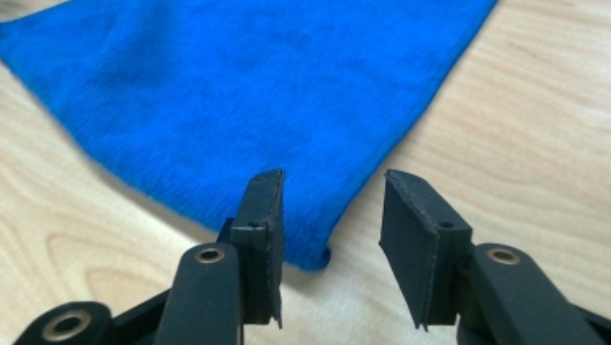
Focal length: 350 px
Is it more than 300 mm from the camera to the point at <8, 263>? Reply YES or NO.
NO.
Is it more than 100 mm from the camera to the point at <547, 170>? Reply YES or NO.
YES.
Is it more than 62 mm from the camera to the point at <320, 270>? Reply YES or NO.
YES.
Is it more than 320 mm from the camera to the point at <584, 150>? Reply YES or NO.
NO.
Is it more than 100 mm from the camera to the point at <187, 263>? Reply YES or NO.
NO.
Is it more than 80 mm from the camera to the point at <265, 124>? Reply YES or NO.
YES.
